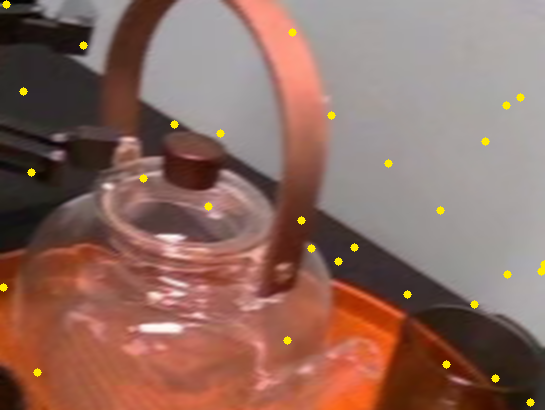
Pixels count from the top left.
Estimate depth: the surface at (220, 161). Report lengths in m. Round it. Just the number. 0.31
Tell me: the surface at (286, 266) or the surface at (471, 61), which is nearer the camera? surface at (286, 266)
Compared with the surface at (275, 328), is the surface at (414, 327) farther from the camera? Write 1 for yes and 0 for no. 1
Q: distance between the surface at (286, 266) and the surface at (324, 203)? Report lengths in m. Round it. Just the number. 0.33
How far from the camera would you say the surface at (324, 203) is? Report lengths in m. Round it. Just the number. 0.61
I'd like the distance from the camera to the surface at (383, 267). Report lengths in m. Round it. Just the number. 0.52
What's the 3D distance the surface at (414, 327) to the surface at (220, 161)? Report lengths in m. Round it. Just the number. 0.12
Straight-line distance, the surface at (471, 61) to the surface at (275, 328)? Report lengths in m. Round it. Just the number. 0.27
